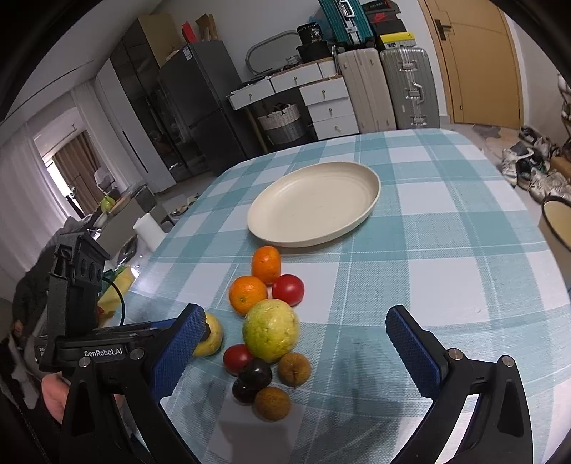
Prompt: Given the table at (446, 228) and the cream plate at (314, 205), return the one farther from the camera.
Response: cream plate

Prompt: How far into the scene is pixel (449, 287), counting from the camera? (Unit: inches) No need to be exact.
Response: 7

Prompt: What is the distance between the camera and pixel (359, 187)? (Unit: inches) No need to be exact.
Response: 14

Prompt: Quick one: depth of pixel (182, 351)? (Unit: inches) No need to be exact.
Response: 3

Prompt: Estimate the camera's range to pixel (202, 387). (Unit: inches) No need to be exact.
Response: 8

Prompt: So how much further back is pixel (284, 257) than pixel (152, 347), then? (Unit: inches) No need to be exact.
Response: 9

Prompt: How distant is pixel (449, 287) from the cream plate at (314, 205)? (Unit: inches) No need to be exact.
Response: 10

